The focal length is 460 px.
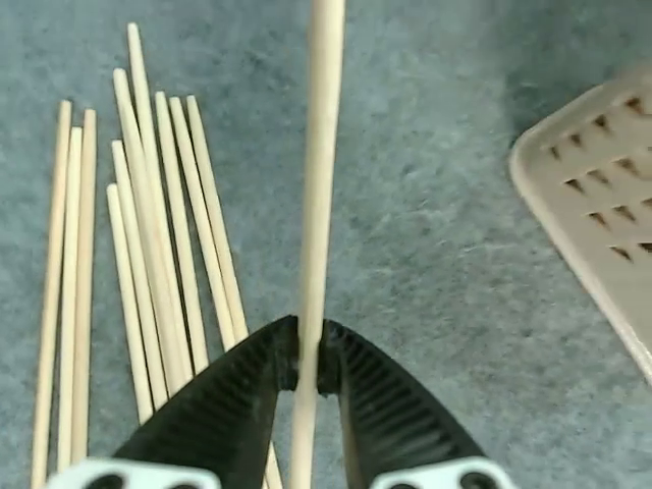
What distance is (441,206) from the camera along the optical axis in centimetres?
21.1

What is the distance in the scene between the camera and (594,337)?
209mm

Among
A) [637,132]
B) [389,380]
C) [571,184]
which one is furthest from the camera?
[571,184]

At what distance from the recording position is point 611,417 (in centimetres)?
20.6

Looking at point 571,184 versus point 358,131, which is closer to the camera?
point 571,184

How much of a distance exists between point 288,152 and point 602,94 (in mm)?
124

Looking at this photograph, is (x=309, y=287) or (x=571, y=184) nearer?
(x=309, y=287)

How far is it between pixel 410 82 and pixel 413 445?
17.4 cm

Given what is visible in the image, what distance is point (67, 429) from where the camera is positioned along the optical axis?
19.2 centimetres

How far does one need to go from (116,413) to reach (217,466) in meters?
0.144

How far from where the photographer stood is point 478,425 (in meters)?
0.203

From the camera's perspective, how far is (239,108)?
0.688 feet

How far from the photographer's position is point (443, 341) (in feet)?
0.675

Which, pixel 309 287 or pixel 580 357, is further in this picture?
pixel 580 357

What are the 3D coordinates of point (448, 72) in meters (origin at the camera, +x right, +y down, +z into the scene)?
(0.052, -0.081, 0.216)

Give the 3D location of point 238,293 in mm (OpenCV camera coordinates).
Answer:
(-44, 22, 203)

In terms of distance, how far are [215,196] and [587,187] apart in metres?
0.152

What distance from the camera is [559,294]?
21.0cm

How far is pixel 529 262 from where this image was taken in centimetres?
21.1

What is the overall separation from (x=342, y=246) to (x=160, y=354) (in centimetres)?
9.2

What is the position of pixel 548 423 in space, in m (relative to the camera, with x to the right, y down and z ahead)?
(0.093, 0.079, 0.205)

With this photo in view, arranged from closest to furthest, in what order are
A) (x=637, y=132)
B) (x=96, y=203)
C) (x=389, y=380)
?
(x=389, y=380) < (x=637, y=132) < (x=96, y=203)

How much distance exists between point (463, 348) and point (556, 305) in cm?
4.8
